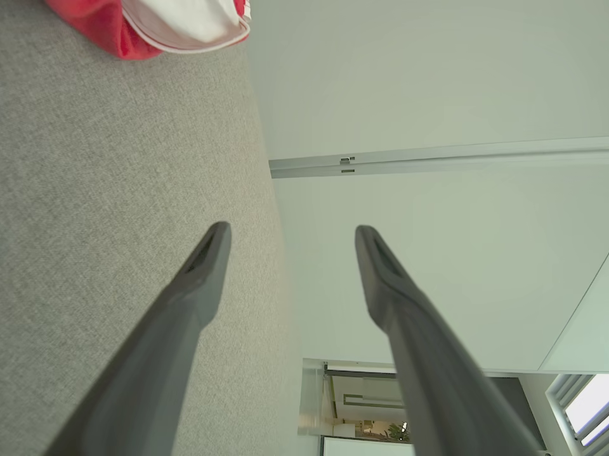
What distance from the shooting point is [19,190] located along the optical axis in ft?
0.31

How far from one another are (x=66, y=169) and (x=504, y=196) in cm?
89.1

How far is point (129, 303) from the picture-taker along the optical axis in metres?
0.15

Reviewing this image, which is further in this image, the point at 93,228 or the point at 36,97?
the point at 93,228

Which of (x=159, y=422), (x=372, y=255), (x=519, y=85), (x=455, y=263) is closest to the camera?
(x=159, y=422)

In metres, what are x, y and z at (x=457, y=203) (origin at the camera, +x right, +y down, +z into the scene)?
(0.388, -0.063, 0.817)

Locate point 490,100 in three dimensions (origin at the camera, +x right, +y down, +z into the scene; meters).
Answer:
(0.389, -0.269, 0.665)

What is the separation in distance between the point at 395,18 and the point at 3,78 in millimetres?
672

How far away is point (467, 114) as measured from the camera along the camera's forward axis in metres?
0.69

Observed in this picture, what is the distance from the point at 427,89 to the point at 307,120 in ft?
0.86

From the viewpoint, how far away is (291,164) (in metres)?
0.81

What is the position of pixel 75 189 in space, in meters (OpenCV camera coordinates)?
(-0.092, -0.016, 0.116)

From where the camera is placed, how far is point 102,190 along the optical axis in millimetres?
128

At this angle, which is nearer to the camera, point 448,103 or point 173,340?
point 173,340

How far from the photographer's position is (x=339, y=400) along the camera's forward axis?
14.427ft

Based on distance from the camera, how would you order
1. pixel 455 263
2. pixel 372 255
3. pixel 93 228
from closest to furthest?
pixel 372 255 → pixel 93 228 → pixel 455 263

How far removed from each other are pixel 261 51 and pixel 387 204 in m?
0.49

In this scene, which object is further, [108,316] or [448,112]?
[448,112]

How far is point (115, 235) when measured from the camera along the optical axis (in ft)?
0.45

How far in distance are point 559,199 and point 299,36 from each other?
71.3 centimetres

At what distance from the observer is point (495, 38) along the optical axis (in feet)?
1.95

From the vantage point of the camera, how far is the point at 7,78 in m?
0.09

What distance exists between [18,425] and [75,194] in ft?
0.30
